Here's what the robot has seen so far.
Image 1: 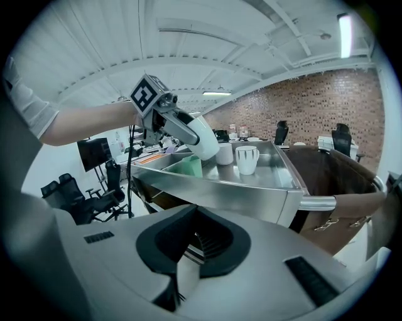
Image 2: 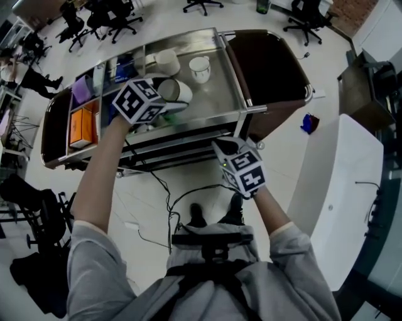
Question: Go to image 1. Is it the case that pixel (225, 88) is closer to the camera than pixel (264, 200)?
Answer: no

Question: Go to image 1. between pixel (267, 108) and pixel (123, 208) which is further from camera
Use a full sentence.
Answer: Measured from the camera, the farther of pixel (267, 108) and pixel (123, 208) is pixel (267, 108).

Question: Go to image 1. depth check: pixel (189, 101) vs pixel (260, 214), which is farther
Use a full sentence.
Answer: Of the pair pixel (189, 101) and pixel (260, 214), the one farther out is pixel (189, 101).

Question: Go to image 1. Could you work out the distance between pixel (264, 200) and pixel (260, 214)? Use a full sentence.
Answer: The 3D distance between pixel (264, 200) and pixel (260, 214) comes to 0.1ft.

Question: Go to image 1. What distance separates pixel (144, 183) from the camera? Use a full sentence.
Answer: The camera sees pixel (144, 183) at a depth of 2.0ft.

